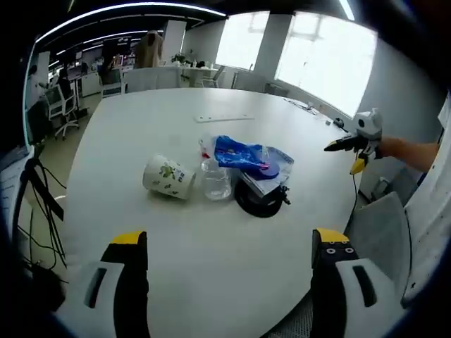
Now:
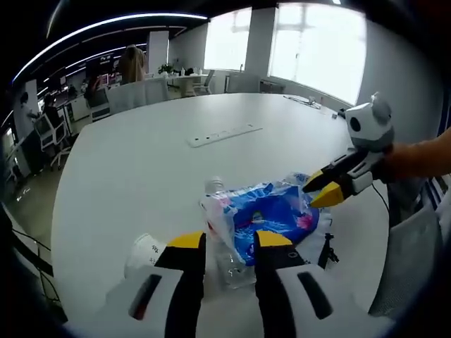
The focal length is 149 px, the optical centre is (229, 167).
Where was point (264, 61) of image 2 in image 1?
[273, 64]
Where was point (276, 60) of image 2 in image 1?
[285, 65]
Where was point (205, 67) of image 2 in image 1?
[216, 62]
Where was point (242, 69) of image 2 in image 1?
[251, 69]
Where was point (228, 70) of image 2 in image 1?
[238, 68]
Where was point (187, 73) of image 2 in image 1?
[198, 65]
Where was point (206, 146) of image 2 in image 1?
[207, 123]
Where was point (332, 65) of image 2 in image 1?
[337, 77]
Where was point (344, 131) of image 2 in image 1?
[332, 135]
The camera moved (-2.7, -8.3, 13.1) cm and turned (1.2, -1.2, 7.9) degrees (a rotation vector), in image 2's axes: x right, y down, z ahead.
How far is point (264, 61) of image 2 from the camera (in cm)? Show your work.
Match in image 1: (273, 64)
Lens distortion: too large to triangulate
Depth ≈ 233.0 cm
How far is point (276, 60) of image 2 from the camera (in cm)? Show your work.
Match in image 1: (285, 65)
Lens distortion: too large to triangulate
Depth ≈ 216.9 cm
